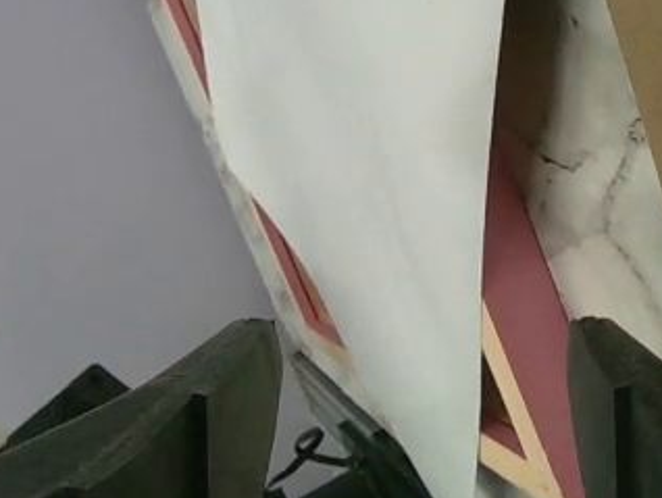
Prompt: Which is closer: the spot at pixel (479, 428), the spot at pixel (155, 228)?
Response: The spot at pixel (479, 428).

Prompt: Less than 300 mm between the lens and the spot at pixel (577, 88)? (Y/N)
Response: Y.

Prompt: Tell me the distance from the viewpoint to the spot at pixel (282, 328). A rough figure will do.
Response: 873 mm.

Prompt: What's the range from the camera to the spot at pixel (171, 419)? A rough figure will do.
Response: 98 mm.

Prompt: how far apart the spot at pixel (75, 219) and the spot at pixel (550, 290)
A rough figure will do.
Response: 689 mm.

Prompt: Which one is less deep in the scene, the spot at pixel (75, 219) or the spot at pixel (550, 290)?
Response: The spot at pixel (550, 290).

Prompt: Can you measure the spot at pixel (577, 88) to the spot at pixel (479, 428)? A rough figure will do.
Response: 139 mm.

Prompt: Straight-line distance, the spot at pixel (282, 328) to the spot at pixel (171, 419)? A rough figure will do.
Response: 778 mm.

